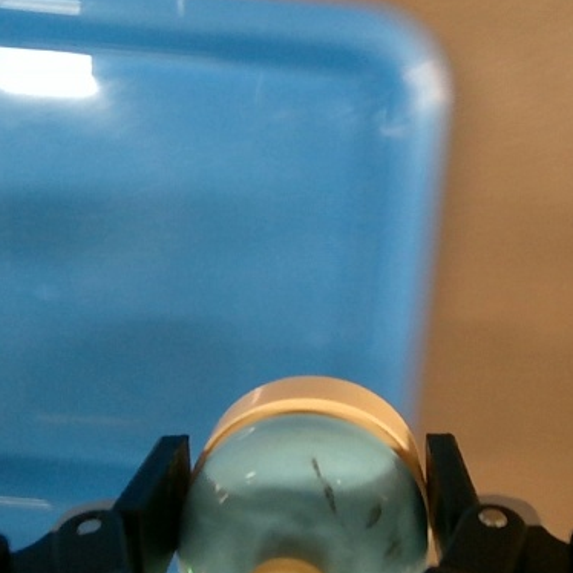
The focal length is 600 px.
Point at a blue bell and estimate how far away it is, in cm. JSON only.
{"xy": [305, 494], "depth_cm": 12.4}
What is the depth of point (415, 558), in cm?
13.0
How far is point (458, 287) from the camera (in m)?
0.276
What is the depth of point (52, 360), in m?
0.276
